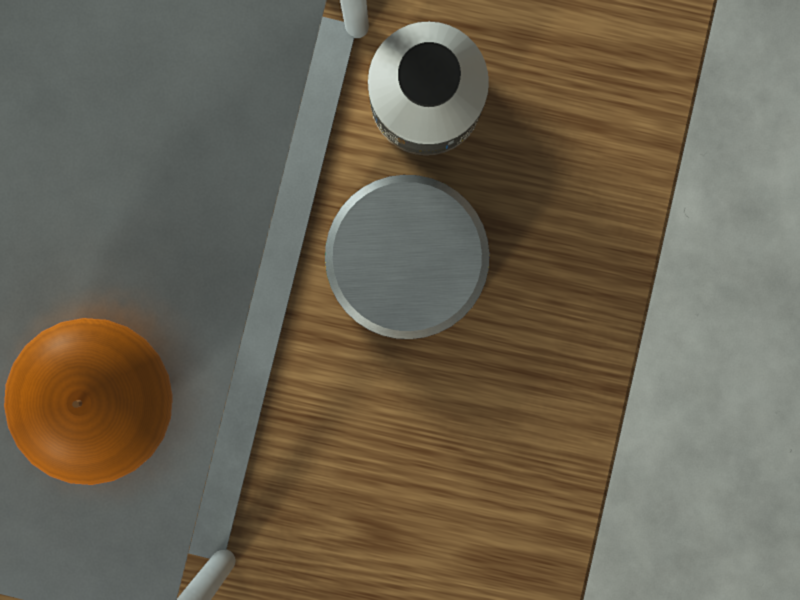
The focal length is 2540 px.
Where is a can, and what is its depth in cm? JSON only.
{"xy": [407, 256], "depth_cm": 131.0}
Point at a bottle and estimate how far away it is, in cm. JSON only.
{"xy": [427, 87], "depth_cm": 120.8}
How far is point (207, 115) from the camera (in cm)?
102.1
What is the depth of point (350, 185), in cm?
134.6
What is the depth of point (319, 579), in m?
1.343
